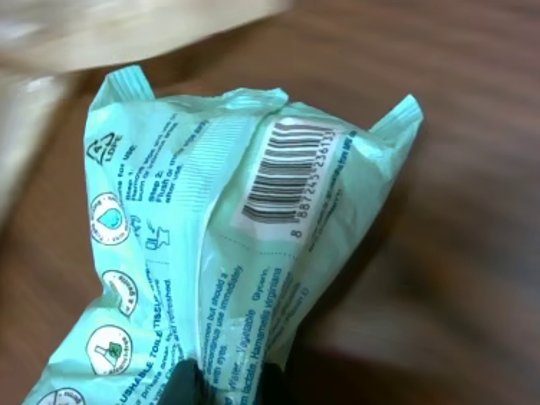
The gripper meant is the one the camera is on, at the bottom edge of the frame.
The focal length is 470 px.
the barcode near (290,174) lateral displacement from the gripper axis	right: 9 mm
approach-axis distance from the gripper tips to the teal packet near (239,181)	14 mm
sideways and up-down end effector shift to the teal packet near (239,181)	left: 1 mm and up: 40 mm
